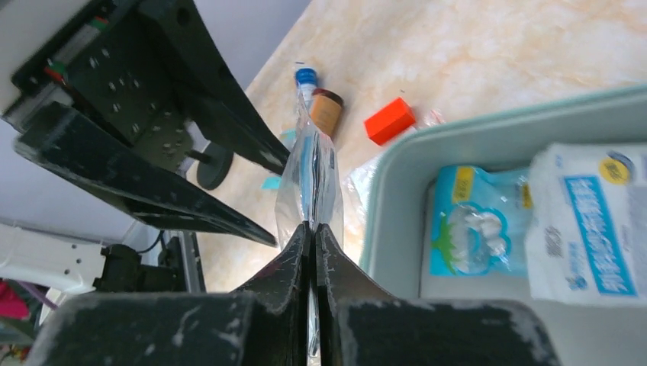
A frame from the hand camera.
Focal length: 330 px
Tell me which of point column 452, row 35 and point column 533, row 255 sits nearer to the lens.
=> point column 533, row 255
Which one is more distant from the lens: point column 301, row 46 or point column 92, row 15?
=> point column 301, row 46
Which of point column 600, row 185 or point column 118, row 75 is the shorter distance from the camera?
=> point column 118, row 75
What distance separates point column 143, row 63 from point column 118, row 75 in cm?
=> about 1.4 cm
